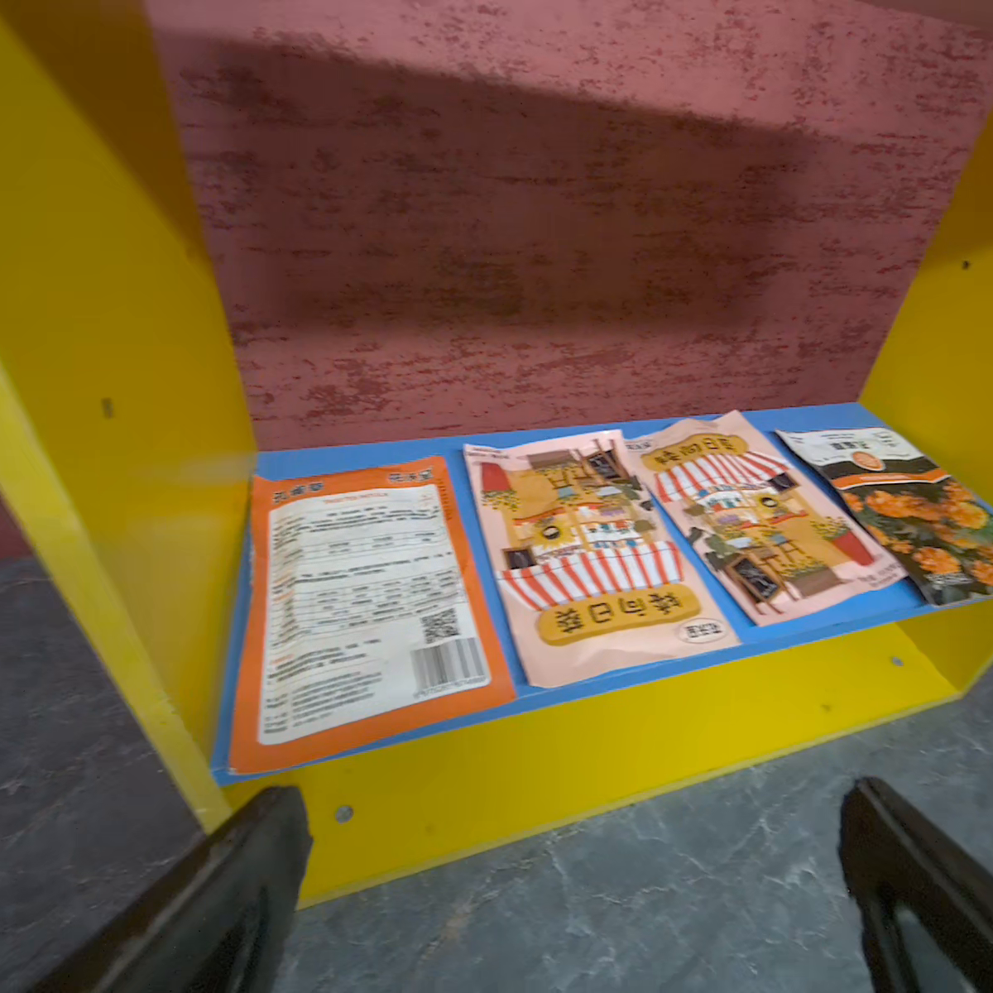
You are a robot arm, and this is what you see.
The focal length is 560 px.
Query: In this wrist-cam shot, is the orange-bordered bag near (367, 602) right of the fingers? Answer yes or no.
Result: No
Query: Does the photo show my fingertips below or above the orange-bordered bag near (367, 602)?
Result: Below
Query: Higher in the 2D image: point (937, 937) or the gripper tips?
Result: The gripper tips
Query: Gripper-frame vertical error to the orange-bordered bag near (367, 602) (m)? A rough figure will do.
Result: Down by 0.08 m
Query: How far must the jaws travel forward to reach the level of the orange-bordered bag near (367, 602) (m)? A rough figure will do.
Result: 0.16 m
